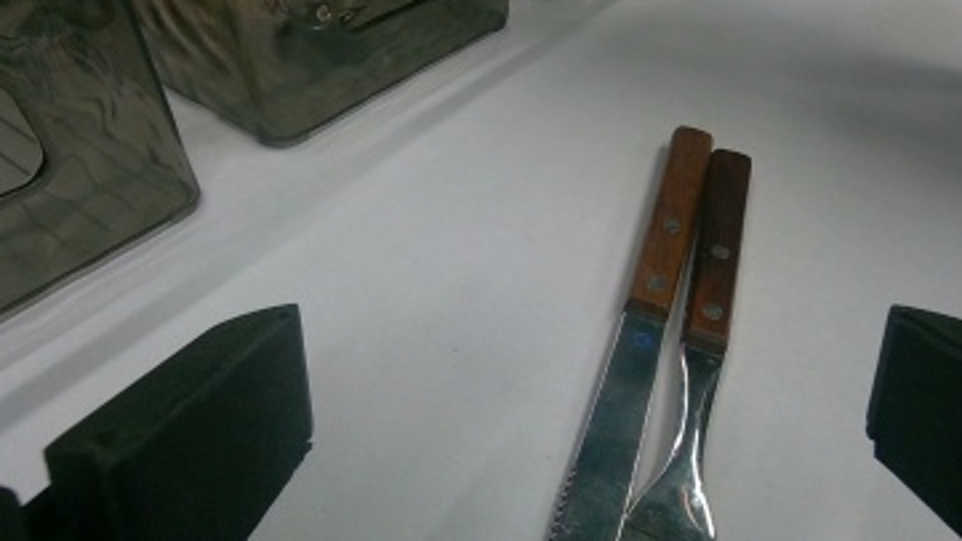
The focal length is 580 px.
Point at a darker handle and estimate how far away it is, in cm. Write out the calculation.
Pixel: (667, 243)
Edge pixels: (653, 216), (694, 228)
Span in pixels = sqrt((694 - 653)**2 + (228 - 216)**2) = 43 px
Real span ~ 1.4 cm
Depth = focal length * real span / span in pixels = 580 * 1.4 / 43 = 18.9 cm
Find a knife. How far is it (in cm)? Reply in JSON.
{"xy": [600, 478], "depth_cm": 13.9}
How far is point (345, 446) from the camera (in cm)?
14.1
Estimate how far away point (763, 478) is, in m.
0.149
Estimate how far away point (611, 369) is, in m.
0.159
